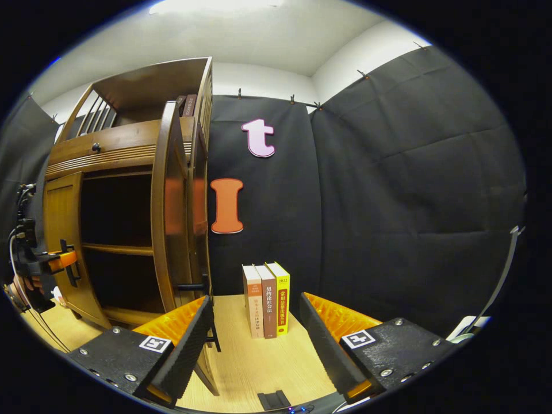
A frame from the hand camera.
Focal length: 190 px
| camera range to the point at column 313, row 284 | 42.1 inches. |
| the point at column 261, row 134 distance from viewpoint | 42.3 inches. |
| camera depth of the point at column 248, row 241 | 39.4 inches. |
| depth reading for the point at column 349, row 126 | 36.7 inches. |
| the point at column 356, row 207 → the point at column 251, row 185 length | 23.3 inches. |
| the point at column 356, row 207 camera range | 36.3 inches. |
| camera-to-point at column 251, row 185 distance | 40.7 inches. |
